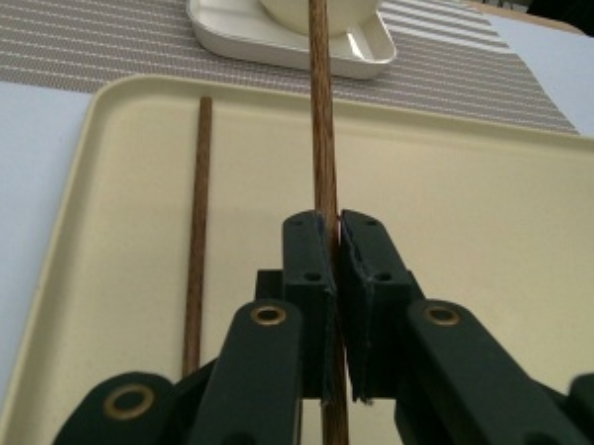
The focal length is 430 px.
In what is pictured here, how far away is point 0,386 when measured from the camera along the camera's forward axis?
5.14 inches

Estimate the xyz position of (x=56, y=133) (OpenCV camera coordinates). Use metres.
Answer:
(-0.116, -0.043, 0.204)

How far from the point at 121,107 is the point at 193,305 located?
12.1 cm

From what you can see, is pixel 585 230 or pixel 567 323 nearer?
pixel 567 323

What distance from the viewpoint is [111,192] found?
0.19m

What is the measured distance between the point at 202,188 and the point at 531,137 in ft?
0.78

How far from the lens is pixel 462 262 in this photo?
0.22 m

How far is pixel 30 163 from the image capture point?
0.19 m

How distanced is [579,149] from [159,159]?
0.972ft

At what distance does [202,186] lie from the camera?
19.8 cm

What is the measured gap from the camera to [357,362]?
0.08m

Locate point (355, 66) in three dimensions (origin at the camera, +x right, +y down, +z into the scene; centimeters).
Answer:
(4.0, -10.8, 29.7)

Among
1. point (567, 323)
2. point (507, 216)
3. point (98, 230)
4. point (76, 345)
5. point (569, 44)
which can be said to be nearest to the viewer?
point (76, 345)

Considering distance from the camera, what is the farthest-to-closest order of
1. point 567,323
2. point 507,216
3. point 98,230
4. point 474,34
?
1. point 474,34
2. point 507,216
3. point 567,323
4. point 98,230

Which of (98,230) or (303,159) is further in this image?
(303,159)

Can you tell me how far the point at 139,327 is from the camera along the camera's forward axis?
0.15 metres

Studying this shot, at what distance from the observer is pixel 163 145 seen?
214 millimetres

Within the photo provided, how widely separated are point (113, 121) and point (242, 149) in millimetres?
66

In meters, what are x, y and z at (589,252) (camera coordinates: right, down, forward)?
(0.168, 0.017, 0.249)

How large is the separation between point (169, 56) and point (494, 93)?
10.16 inches

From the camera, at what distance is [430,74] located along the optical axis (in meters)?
0.35
